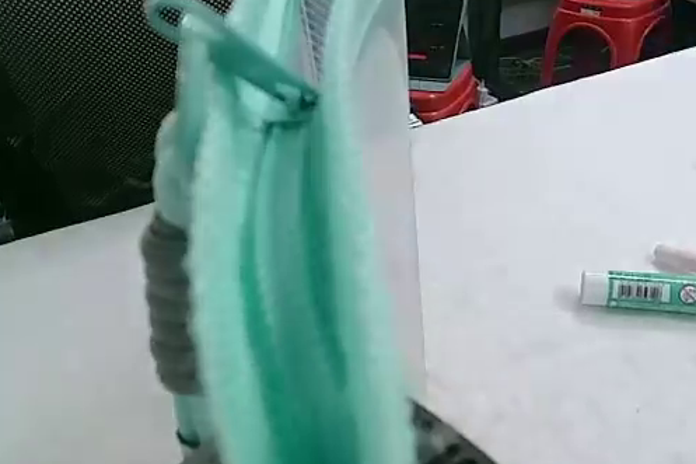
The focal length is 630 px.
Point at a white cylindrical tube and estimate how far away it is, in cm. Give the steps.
Location: (692, 295)
Edge pixels: (664, 311), (666, 273)
Span in the image = √((666 − 664)² + (311 − 273)²) = 38 px
Actual span ≈ 1.9 cm
Depth = focal length × actual span ÷ span in the image = 630 × 1.9 ÷ 38 = 31.5 cm
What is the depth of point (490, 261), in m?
0.375
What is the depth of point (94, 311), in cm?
38.3
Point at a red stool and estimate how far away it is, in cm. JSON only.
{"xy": [621, 10], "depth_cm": 153.6}
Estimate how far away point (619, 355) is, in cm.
30.6
